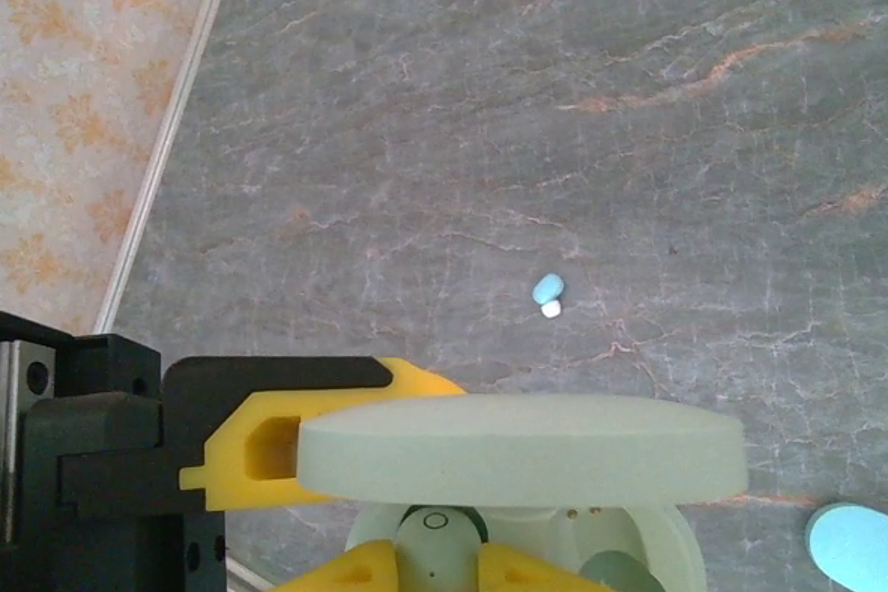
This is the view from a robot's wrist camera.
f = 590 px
If the camera may only move in a straight line, which of the lid seen at (519, 450) or the light teal earbud seen at (549, 292) is the longer trip to bump?

The light teal earbud.

Moving the whitish-mint earbud seen at (444, 574) and the light teal earbud seen at (549, 292) only sideways so that one eclipses the other as seen from the camera, which gets eclipsed, the whitish-mint earbud seen at (444, 574) or the light teal earbud seen at (549, 292)?

The light teal earbud.

